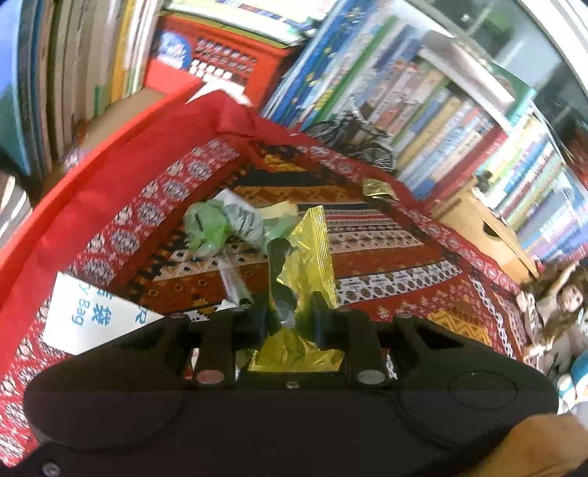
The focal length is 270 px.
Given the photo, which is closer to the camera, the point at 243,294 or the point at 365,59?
the point at 243,294

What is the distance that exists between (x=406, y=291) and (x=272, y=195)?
0.229m

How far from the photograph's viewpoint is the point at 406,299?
35.0cm

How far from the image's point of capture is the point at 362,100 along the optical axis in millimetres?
398

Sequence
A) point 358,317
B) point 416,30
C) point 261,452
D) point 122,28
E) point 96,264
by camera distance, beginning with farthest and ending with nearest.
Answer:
point 416,30 > point 122,28 > point 96,264 > point 358,317 > point 261,452

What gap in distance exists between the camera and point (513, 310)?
480 millimetres

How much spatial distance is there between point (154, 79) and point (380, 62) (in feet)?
1.198

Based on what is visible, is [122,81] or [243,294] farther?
[122,81]

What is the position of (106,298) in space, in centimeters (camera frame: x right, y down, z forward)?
(-15.1, 5.4, 18.0)

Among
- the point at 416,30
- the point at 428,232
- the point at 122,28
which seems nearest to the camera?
the point at 122,28

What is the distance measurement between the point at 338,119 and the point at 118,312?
408 mm

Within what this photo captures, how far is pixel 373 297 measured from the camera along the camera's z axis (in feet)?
1.074

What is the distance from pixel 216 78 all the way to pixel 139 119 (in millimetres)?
164

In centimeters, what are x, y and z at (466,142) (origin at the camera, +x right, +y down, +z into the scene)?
(31.2, -16.0, 40.0)

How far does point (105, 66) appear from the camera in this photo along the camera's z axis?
0.254 meters

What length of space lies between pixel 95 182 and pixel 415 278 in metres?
0.432

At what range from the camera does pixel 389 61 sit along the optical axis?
33.8cm

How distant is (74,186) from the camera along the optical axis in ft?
0.650

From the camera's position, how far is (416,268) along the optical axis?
396 millimetres

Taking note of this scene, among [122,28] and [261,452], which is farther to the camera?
[122,28]

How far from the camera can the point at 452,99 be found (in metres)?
0.361

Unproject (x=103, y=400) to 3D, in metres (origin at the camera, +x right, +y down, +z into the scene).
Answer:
(-0.043, 0.038, 0.042)

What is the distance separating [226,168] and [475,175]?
433 mm
